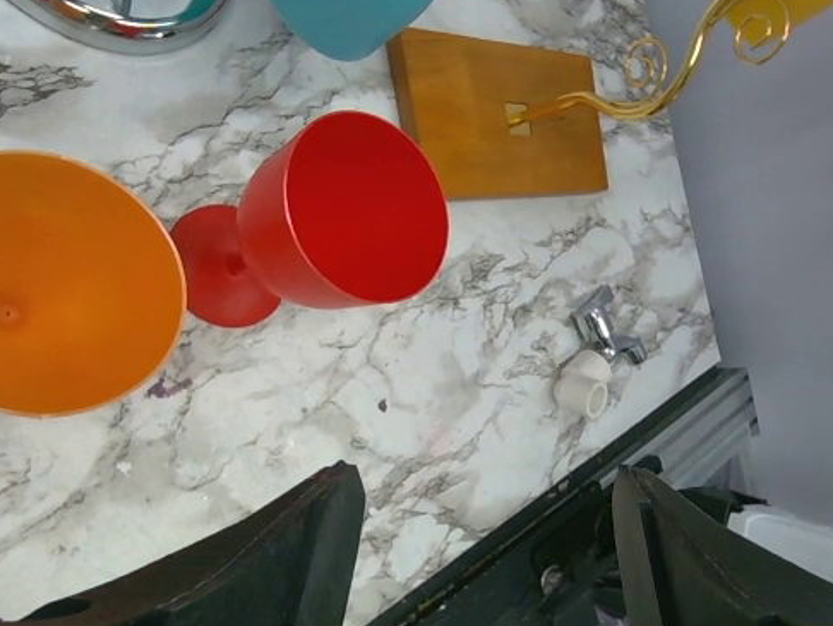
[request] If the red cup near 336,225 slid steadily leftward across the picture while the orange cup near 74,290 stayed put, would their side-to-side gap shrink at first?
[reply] Yes.
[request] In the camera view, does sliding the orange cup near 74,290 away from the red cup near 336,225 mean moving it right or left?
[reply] Left.
